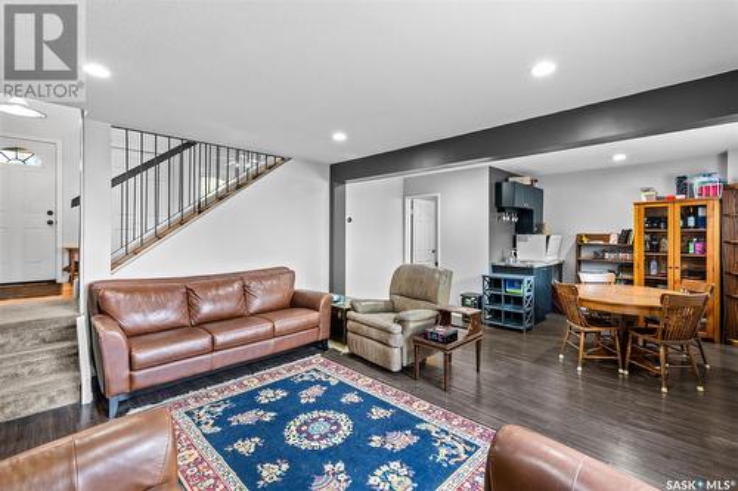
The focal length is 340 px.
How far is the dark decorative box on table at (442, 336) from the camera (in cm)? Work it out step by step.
Endpoints: (422, 334), (458, 335)
True span ≈ 33.6 cm
Apparent span = √((458 − 422)² + (335 − 334)²) = 36 px
Depth = focal length × true span ÷ apparent span = 340 × 33.6 ÷ 36 = 317.3 cm
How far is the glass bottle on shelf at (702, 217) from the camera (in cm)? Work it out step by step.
Endpoints: (701, 206), (701, 228)
True span ≈ 30.7 cm
Apparent span = 228 − 206 = 22 px
Depth = focal length × true span ÷ apparent span = 340 × 30.7 ÷ 22 = 474.5 cm
